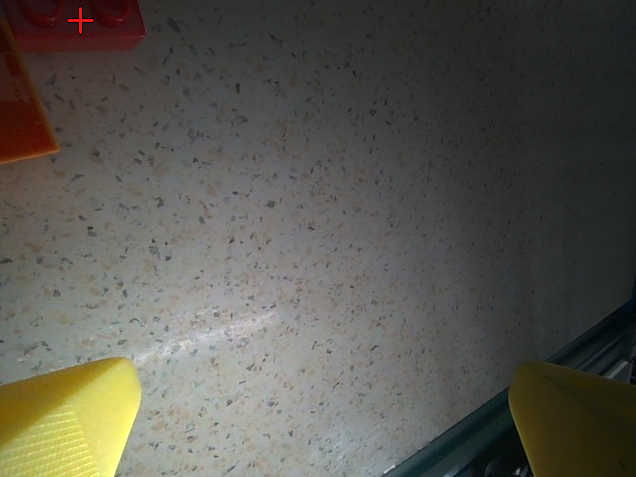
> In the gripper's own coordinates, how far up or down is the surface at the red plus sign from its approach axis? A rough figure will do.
3 inches up
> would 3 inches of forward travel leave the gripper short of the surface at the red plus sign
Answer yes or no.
no
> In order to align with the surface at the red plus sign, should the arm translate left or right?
left
